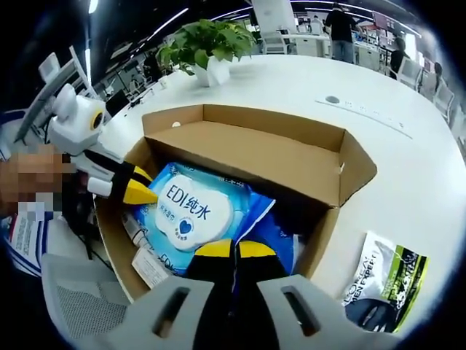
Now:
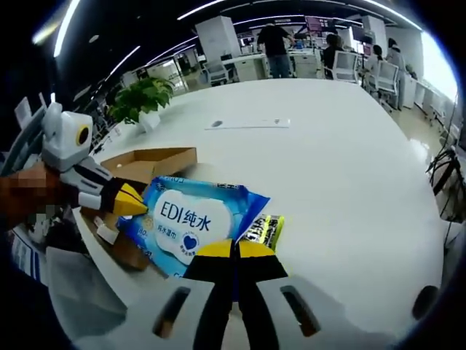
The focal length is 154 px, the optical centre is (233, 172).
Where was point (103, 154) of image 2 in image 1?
[144, 107]
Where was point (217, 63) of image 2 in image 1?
[275, 36]
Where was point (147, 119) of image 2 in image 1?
[214, 71]
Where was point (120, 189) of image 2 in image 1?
moved
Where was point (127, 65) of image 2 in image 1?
[172, 27]
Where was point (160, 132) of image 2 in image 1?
[235, 89]
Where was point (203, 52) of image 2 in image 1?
[257, 23]
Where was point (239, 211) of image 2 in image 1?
moved
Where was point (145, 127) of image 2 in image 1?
[210, 80]
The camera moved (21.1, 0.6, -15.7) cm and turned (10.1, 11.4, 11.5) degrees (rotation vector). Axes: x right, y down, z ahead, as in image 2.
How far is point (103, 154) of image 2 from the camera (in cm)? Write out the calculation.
In image 1: (144, 107)
Lens distortion: too large to triangulate
Depth: about 81.0 cm
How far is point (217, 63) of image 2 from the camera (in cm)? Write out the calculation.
In image 1: (275, 36)
Lens distortion: too large to triangulate
Depth: about 267.0 cm
